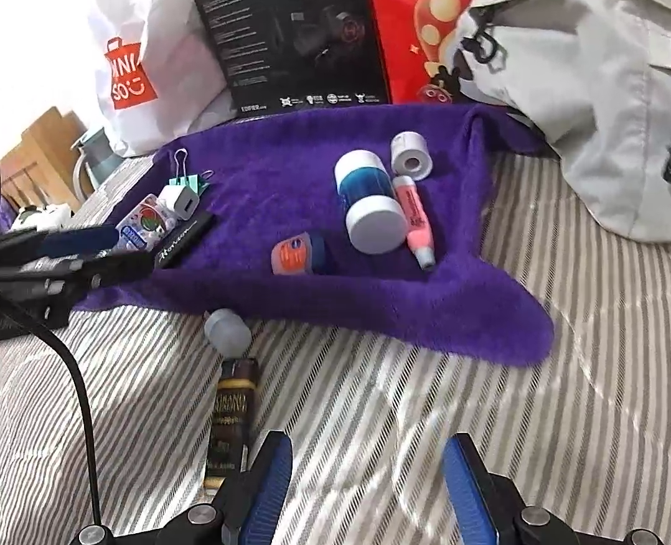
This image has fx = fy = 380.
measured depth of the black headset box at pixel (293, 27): 35 cm
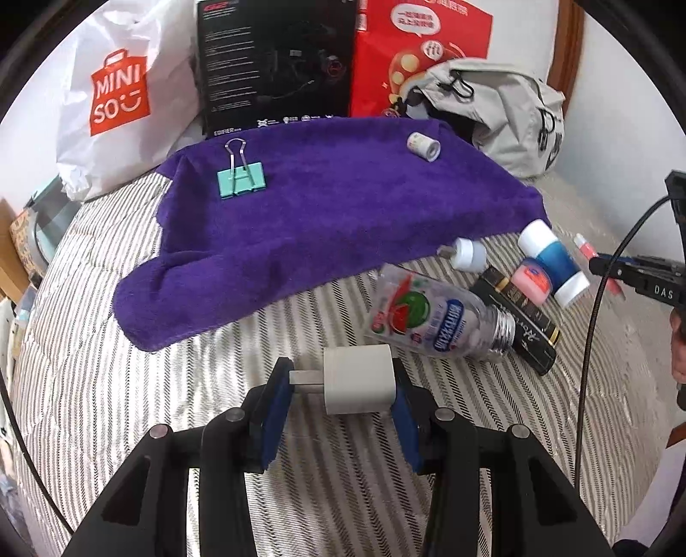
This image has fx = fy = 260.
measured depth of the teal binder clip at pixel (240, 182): 21 cm
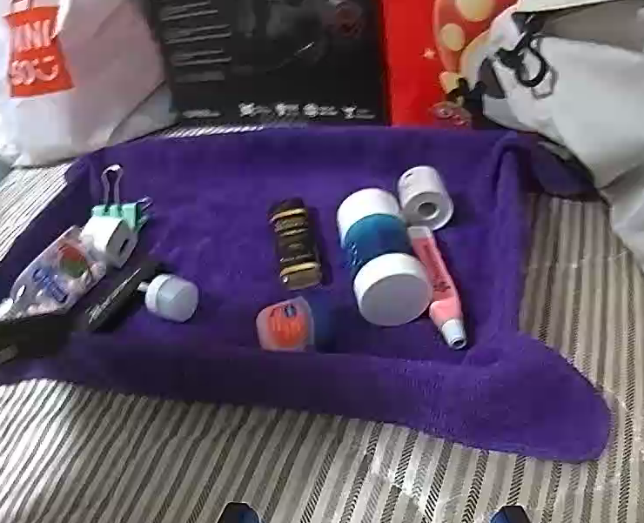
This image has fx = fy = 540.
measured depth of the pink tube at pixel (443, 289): 26 cm
